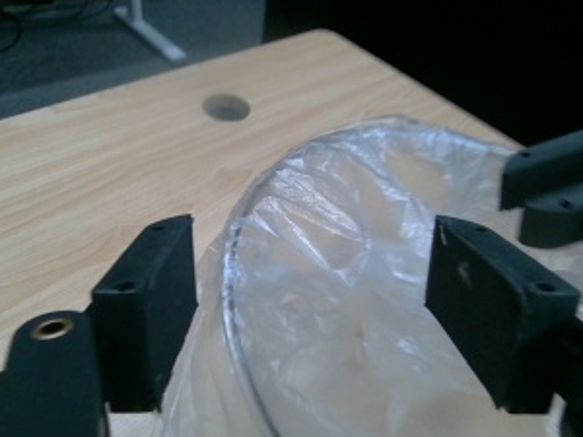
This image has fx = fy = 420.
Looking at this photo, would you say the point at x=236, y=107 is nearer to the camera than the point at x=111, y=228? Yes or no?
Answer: no
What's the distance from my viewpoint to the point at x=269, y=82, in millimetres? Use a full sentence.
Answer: From the viewpoint of this photo, the point at x=269, y=82 is 489 millimeters away.
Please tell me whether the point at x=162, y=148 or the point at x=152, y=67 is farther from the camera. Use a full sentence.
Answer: From the camera's viewpoint, the farther of the point at x=162, y=148 and the point at x=152, y=67 is the point at x=152, y=67.
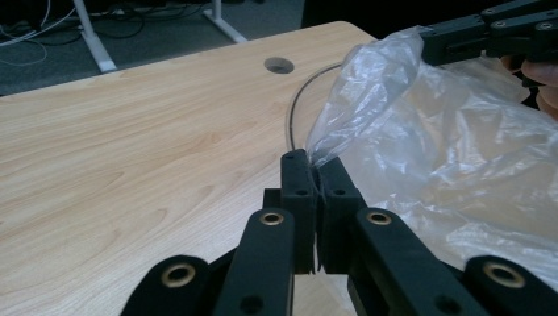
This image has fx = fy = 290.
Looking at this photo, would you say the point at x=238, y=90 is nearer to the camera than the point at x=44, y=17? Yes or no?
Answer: yes
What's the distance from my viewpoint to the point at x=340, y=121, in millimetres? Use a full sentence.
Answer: From the viewpoint of this photo, the point at x=340, y=121 is 136 millimeters away.
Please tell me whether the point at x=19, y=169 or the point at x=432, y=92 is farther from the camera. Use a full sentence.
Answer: From the camera's viewpoint, the farther of the point at x=19, y=169 and the point at x=432, y=92 is the point at x=19, y=169.
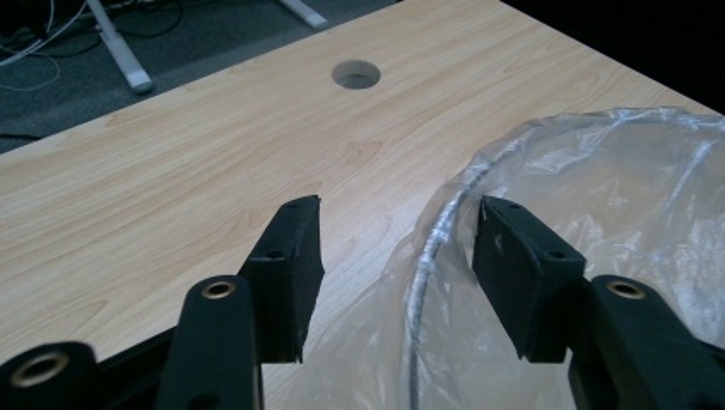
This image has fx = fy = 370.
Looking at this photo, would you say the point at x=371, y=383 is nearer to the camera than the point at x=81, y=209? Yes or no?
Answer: yes
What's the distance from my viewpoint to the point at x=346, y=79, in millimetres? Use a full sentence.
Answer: From the viewpoint of this photo, the point at x=346, y=79 is 373 millimeters away.
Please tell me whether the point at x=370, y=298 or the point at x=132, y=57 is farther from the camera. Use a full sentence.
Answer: From the camera's viewpoint, the farther of the point at x=370, y=298 and the point at x=132, y=57 is the point at x=132, y=57.
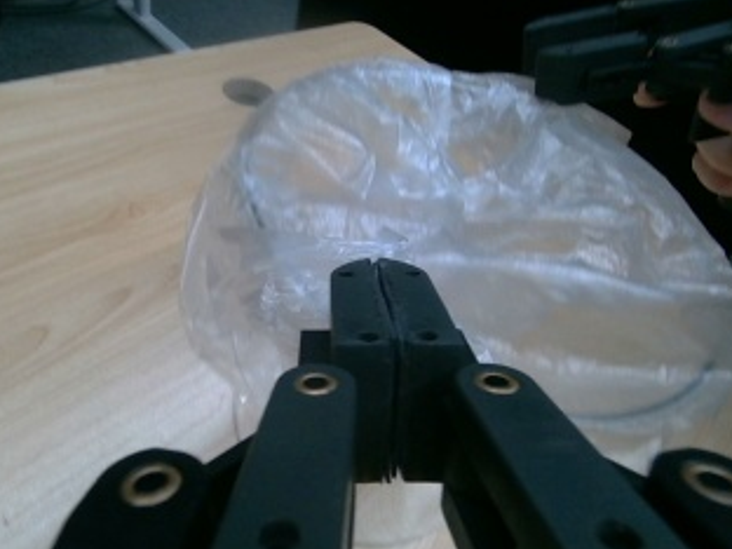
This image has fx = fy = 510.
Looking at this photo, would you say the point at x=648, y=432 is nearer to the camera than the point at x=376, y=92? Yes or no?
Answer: yes
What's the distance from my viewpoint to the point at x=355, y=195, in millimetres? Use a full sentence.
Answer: From the viewpoint of this photo, the point at x=355, y=195 is 177 millimeters away.
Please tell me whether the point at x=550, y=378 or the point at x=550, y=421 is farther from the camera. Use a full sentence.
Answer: From the camera's viewpoint, the farther of the point at x=550, y=378 and the point at x=550, y=421 is the point at x=550, y=378.
